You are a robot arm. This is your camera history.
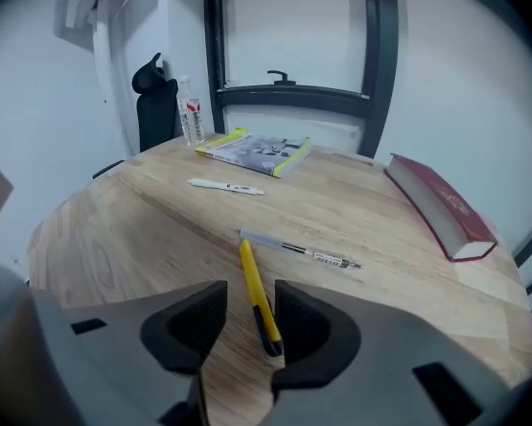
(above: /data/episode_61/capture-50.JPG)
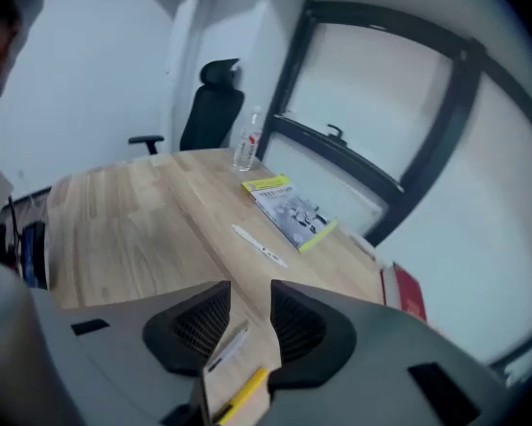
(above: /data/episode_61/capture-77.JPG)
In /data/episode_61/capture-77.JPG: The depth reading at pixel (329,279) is 0.301 m.
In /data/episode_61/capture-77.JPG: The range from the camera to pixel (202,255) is 0.239 m.
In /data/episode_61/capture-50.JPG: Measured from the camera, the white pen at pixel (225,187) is 0.227 m away.
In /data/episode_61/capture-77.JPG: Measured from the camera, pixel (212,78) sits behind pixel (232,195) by 0.217 m.
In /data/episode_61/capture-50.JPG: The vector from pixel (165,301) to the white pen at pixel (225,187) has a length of 0.192 m.
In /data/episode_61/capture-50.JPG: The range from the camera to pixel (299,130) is 0.754 m.
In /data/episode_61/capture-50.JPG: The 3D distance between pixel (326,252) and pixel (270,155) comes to 0.239 m.
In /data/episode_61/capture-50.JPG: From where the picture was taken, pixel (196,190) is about 0.232 m away.
